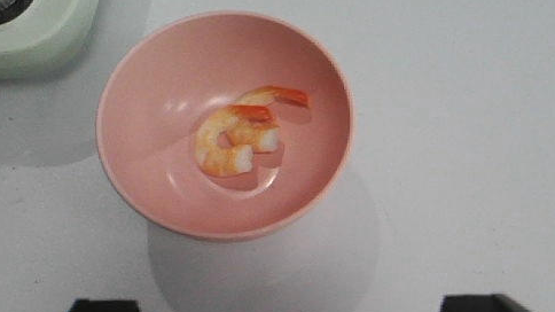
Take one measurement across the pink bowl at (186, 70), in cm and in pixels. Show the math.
True size: about 13.2 cm
Edges: (96, 125), (352, 125)
Apparent size = 352 - 96 = 256 px
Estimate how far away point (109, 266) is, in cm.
32.4
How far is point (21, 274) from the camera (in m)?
0.32
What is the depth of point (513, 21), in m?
0.39
